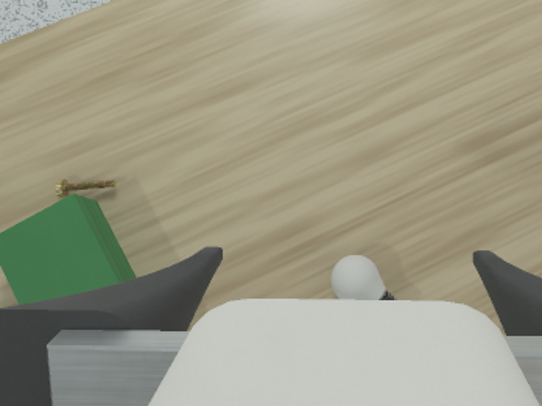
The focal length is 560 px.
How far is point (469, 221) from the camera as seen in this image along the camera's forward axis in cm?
29.1

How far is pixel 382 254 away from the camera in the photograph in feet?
0.96

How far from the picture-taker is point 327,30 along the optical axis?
31.2cm

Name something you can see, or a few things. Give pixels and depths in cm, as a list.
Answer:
- bolt (67,187): 30.6 cm
- bulb (358,280): 26.9 cm
- block (61,252): 27.8 cm

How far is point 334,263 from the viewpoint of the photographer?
295 millimetres

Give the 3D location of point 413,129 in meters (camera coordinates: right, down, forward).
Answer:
(0.079, -0.040, 0.300)

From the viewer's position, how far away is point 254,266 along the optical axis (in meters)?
0.30

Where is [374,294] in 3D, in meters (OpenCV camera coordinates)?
(0.051, 0.045, 0.271)

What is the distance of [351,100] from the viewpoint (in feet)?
1.00

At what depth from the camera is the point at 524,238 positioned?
0.942 ft

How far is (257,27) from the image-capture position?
1.034ft
